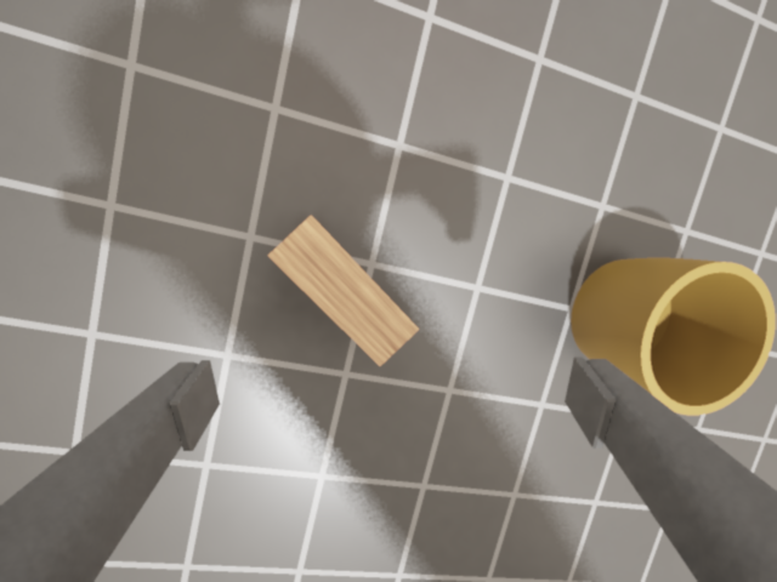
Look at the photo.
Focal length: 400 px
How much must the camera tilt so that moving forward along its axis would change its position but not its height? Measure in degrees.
75
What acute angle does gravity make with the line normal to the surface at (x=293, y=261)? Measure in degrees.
0
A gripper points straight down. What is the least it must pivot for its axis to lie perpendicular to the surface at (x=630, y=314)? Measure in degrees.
89
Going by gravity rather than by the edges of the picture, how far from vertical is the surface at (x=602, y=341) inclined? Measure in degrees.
4
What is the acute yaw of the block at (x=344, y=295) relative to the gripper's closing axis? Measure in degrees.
48
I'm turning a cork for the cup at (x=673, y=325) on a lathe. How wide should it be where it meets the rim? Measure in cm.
5.6
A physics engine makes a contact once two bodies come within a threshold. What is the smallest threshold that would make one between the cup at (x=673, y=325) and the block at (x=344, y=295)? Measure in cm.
8.1
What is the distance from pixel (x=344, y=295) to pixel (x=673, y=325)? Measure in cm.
17.0
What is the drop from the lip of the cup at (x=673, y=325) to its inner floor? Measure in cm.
4.3
